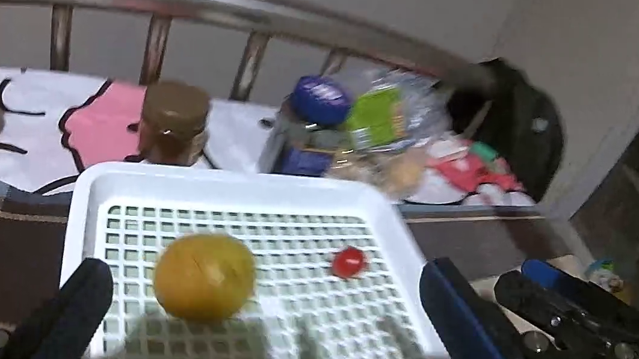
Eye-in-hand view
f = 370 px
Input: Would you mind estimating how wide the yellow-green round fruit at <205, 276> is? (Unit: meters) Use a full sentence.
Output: Width-wise, the yellow-green round fruit at <205, 276> comes in at 0.065 meters.
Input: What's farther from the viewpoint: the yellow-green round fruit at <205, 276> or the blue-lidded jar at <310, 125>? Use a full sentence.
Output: When the yellow-green round fruit at <205, 276> and the blue-lidded jar at <310, 125> are compared by camera distance, the farther is the blue-lidded jar.
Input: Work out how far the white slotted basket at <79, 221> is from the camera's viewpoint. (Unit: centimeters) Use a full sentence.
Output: The estimated depth of the white slotted basket at <79, 221> from the camera is 25.3 centimeters.
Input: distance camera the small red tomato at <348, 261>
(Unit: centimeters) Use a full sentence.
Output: From where the picture was taken, the small red tomato at <348, 261> is about 31.1 centimeters away.
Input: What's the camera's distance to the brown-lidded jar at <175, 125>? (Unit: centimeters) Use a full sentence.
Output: The distance from the camera to the brown-lidded jar at <175, 125> is 34.9 centimeters.
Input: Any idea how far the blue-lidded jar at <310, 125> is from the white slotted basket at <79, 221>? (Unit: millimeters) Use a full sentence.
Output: The white slotted basket at <79, 221> lies at a distance from the blue-lidded jar at <310, 125> of about 225 millimeters.
